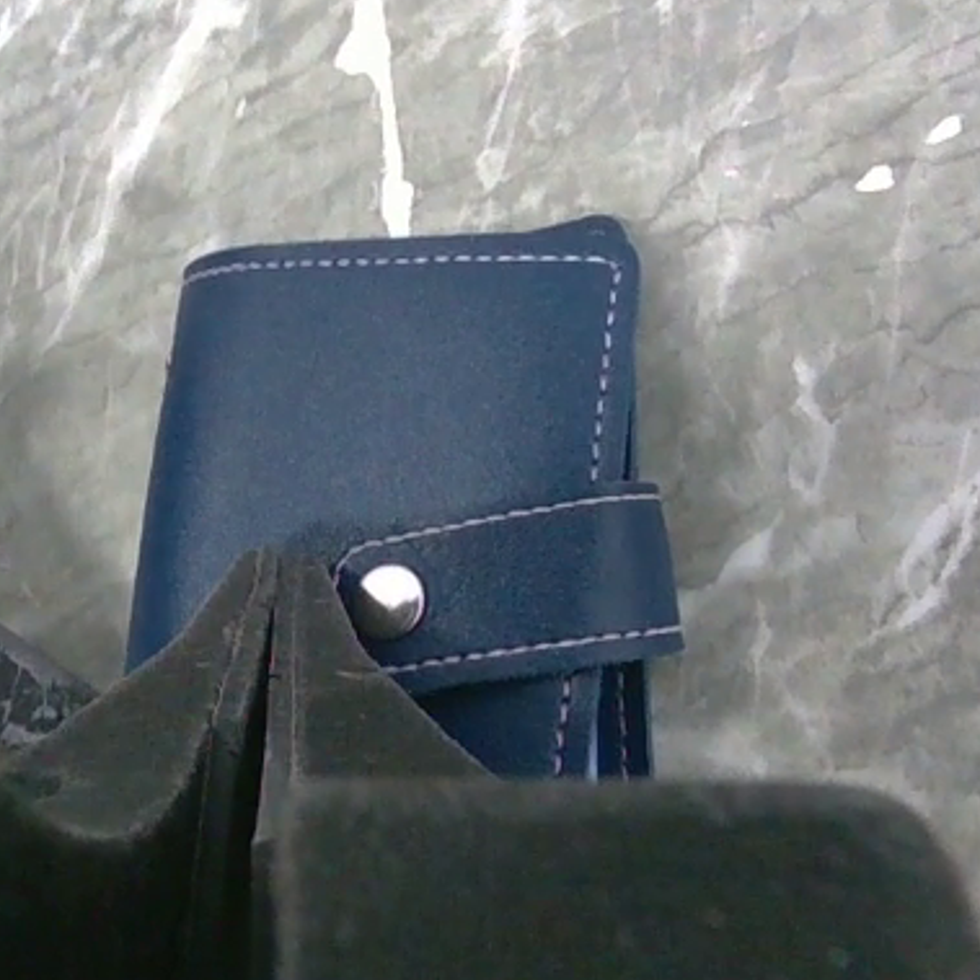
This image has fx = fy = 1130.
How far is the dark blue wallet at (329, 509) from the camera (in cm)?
15.4
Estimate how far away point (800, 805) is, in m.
0.033
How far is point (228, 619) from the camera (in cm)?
11.7
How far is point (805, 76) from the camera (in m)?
0.158
